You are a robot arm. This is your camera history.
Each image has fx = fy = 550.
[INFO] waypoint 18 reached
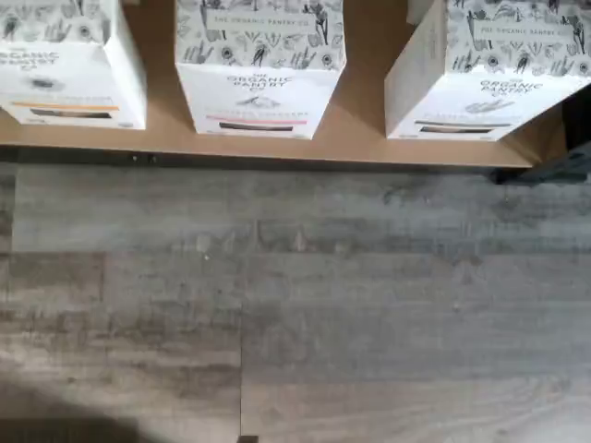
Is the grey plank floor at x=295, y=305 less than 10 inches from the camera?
no

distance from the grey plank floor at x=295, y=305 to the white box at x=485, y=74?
roughly 12.8 inches

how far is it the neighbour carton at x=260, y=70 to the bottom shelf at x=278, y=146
roughly 7.1 inches

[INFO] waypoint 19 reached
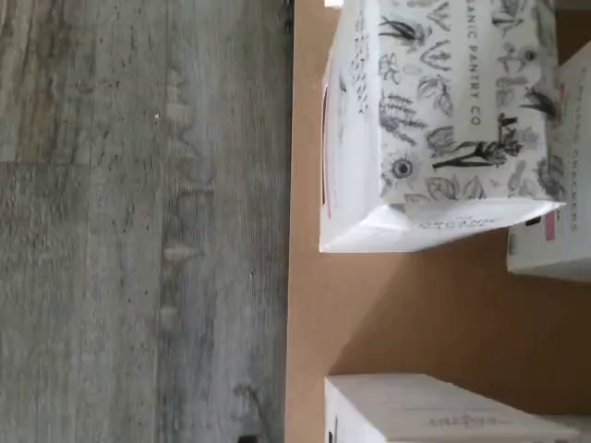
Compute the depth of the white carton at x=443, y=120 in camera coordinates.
roughly 7.3 inches

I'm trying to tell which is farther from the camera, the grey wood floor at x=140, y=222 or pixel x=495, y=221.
the grey wood floor at x=140, y=222

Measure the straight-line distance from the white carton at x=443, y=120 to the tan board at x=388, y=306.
roughly 7.8 inches

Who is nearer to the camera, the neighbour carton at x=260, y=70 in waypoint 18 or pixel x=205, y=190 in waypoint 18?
the neighbour carton at x=260, y=70 in waypoint 18

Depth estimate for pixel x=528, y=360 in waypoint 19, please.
roughly 14.4 inches

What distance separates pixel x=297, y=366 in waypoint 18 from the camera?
roughly 24.3 inches

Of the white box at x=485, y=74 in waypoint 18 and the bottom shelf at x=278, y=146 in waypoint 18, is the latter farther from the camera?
yes

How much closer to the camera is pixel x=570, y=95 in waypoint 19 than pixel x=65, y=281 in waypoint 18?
11.4 inches

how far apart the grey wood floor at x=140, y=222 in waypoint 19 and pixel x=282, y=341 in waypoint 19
roughly 5.6 inches

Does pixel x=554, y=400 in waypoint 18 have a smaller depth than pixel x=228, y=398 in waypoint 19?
no

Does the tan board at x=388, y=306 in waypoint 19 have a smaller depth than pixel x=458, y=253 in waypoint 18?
yes

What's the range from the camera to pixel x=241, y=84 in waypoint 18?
roughly 16.7 inches

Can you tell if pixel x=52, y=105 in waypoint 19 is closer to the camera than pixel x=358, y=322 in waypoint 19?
no

